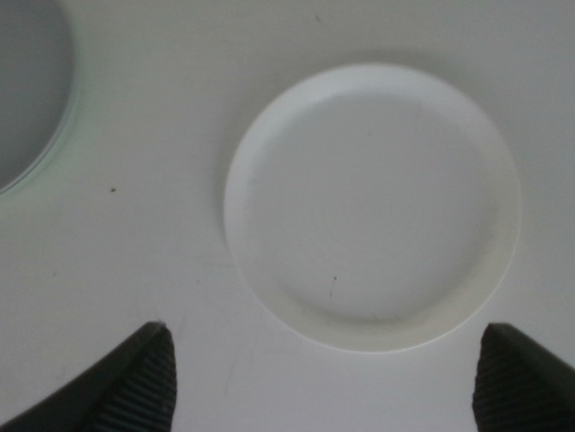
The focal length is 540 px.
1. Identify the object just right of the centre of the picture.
A round white plate
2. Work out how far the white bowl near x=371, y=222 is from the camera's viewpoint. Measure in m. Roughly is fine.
0.35 m
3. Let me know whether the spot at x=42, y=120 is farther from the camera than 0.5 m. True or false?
false
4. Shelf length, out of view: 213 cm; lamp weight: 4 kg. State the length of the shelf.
The shelf is 213 cm long.
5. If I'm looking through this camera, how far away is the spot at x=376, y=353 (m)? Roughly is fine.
0.33 m
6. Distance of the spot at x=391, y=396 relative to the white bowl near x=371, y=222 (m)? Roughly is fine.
0.11 m
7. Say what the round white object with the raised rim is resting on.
It is resting on a pale, whitish flat surface.
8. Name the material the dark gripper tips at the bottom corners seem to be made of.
Black rubber or plastic
